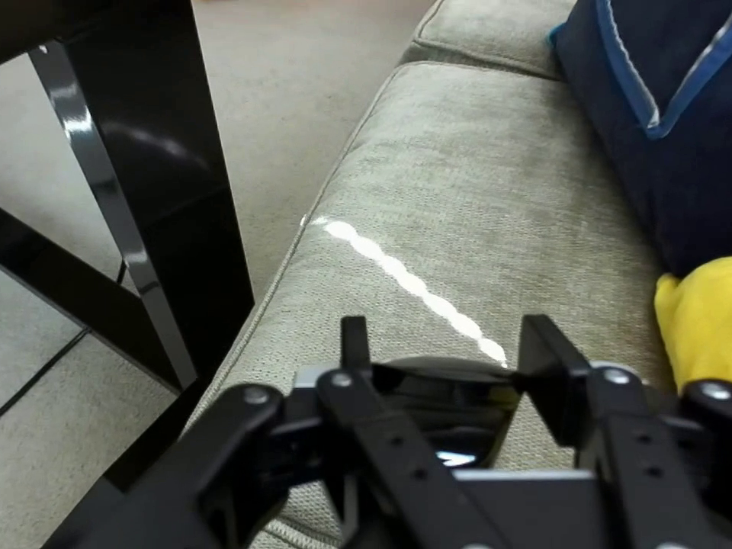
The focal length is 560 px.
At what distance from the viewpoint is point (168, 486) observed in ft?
0.298

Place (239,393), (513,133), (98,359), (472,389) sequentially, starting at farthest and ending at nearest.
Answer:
(98,359) > (513,133) > (472,389) > (239,393)

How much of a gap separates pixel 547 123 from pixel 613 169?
0.086 metres

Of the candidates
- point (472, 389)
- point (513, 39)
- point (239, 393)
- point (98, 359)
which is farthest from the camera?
point (98, 359)

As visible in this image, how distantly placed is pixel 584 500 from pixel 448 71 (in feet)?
2.053

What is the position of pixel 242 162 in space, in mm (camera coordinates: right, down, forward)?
(-274, -248, 1232)

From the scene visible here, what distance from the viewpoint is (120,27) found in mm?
376

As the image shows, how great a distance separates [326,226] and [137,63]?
0.641 ft

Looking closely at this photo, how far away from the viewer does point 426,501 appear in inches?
3.17

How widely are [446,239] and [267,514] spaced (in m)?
0.378

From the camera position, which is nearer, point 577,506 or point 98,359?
point 577,506

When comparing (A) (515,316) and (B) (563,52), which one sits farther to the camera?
(B) (563,52)

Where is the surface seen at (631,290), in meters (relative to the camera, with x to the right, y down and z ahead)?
(0.204, 0.012, 0.439)

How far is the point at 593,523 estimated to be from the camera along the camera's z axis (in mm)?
87

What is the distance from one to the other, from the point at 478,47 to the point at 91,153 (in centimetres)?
45.4

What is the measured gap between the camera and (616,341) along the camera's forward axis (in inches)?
16.02

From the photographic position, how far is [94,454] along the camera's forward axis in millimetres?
764

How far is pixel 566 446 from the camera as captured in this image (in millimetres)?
141

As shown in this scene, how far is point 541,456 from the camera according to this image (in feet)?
1.147

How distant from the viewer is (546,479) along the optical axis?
97mm

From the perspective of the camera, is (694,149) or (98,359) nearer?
(694,149)

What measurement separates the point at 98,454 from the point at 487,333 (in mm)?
616

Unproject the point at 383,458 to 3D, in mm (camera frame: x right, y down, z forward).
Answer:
(3, 30, 92)
